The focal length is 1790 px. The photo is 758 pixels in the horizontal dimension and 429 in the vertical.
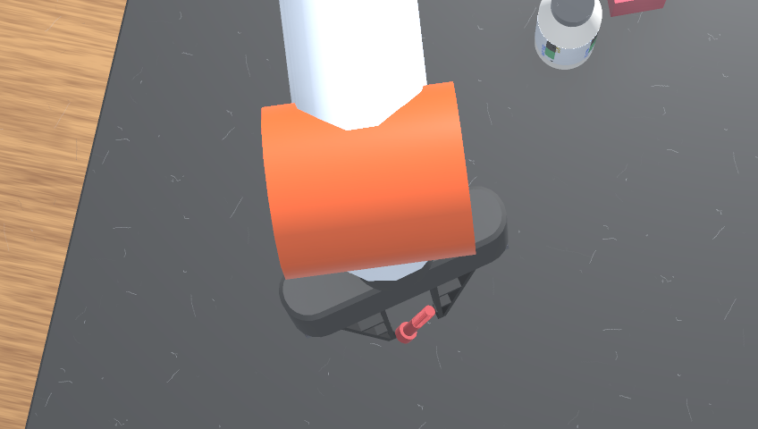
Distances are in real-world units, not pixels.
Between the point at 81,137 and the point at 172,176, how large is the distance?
942 mm

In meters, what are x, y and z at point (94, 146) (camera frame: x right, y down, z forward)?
(-0.216, -0.052, 1.362)

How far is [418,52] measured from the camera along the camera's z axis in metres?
0.839

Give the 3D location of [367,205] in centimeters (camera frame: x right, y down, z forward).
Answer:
(-0.5, -0.4, 81.6)

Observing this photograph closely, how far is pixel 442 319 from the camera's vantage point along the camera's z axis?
1.331 m

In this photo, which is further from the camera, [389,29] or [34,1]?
[34,1]

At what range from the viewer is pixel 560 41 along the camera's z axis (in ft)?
4.182

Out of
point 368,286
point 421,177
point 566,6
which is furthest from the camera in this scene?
point 566,6

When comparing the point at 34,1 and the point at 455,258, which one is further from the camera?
the point at 34,1

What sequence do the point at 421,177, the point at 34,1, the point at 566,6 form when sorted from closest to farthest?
the point at 421,177 < the point at 566,6 < the point at 34,1

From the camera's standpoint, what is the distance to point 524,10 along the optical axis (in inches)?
53.60

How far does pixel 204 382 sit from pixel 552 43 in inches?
14.09

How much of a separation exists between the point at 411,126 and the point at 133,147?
57.8 cm

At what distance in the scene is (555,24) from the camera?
1263 millimetres

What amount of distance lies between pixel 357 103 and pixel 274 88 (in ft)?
1.798

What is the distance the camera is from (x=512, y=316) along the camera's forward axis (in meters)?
1.328

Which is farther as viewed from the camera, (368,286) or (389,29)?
(368,286)

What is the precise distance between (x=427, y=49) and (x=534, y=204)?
14.3 centimetres

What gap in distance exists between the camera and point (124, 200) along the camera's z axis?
1.355 meters

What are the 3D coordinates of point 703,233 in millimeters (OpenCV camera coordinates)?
(241, 14, 1331)

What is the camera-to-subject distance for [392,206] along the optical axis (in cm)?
81.6

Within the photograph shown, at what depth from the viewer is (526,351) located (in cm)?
132.4

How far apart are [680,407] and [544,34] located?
0.952 feet
